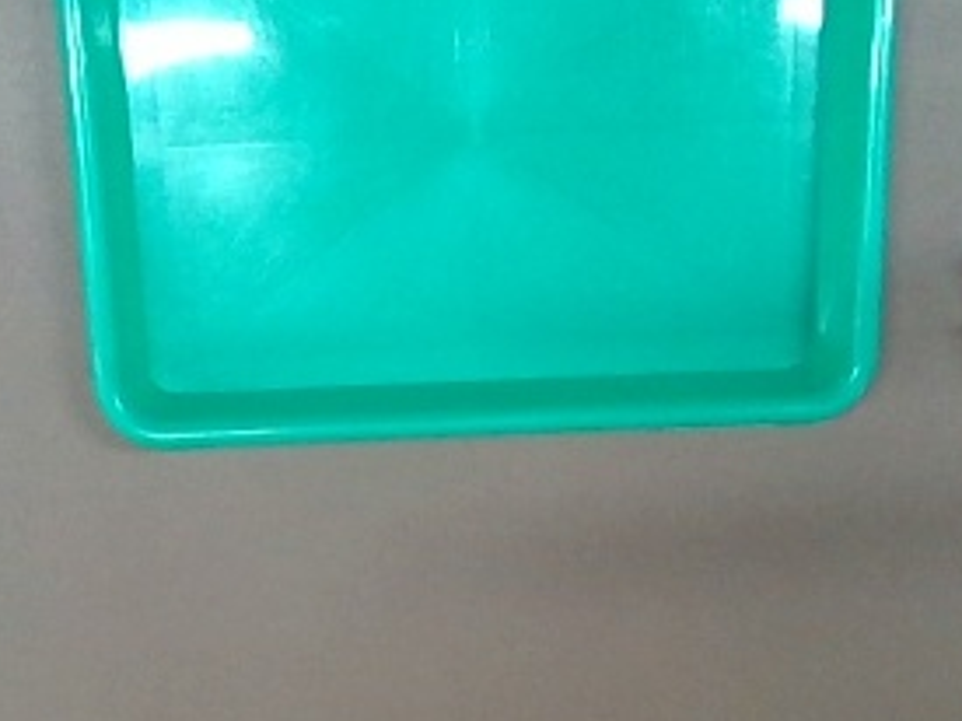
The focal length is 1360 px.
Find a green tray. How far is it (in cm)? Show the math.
Location: (470, 113)
Edges: (73, 131), (891, 100)
Span in the image = √((891 − 73)² + (131 − 100)²) = 819 px
Actual span ≈ 33.6 cm
Distance = focal length × actual span / span in the image = 1360 × 33.6 / 819 = 55.8 cm
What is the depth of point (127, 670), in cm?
64.4
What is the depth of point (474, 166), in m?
0.581
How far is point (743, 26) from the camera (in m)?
0.568
